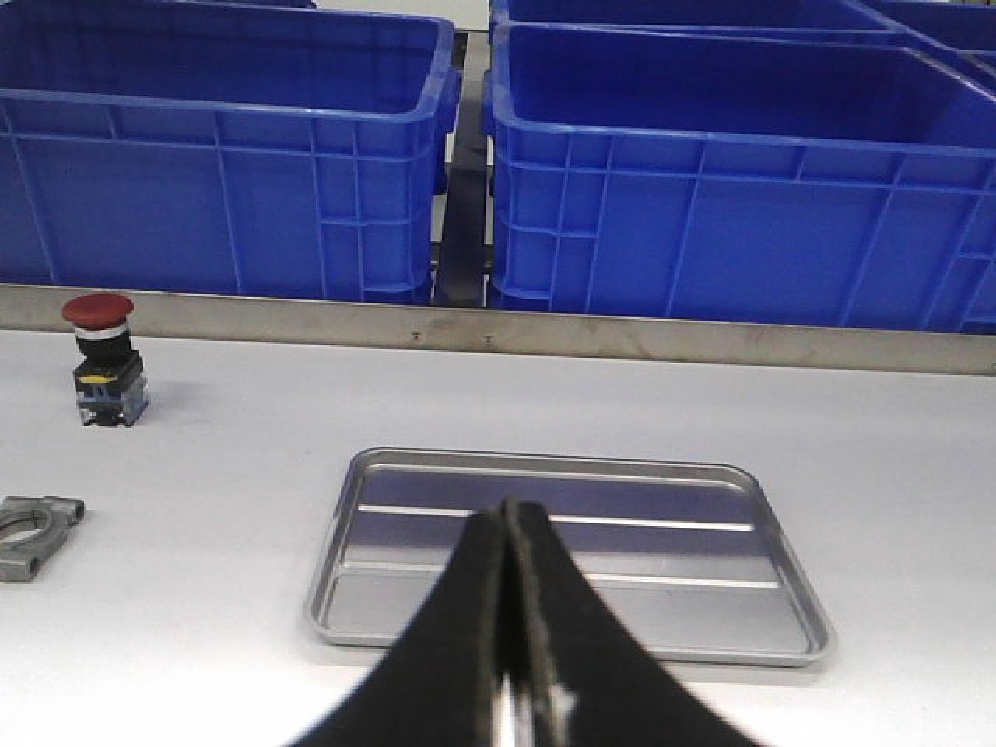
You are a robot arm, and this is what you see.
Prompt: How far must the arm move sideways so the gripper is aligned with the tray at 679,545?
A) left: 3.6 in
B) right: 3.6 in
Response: B

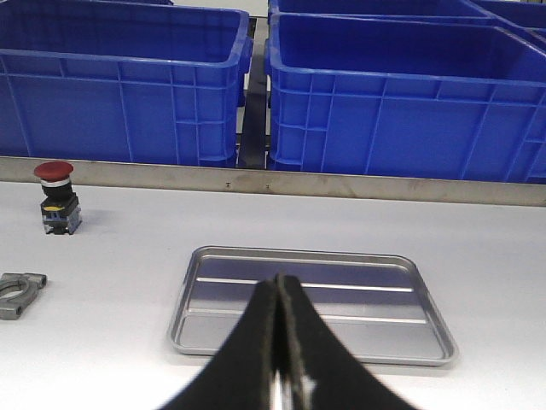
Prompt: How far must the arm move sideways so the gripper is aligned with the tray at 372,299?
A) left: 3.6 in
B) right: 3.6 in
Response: B

